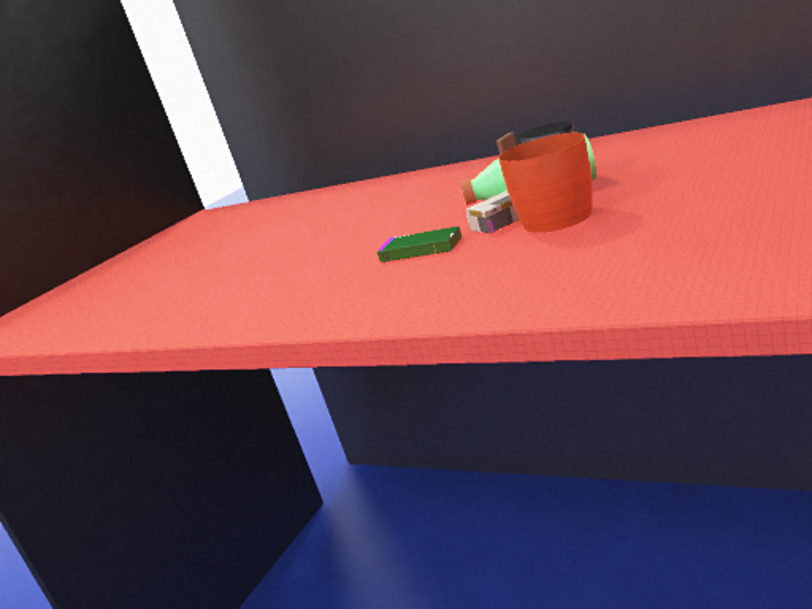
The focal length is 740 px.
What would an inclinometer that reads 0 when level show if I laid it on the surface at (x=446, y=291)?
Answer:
approx. 0°
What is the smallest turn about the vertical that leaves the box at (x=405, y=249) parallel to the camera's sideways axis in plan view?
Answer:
approx. 20°
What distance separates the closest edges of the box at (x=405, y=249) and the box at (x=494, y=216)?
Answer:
approx. 1.8 cm
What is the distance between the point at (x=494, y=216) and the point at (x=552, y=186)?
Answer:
approx. 9.7 cm
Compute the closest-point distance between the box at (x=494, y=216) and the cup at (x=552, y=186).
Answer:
approx. 0.9 cm
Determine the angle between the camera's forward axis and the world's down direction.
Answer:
approx. 69°
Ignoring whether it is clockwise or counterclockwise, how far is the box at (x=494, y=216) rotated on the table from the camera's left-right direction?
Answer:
approx. 31°
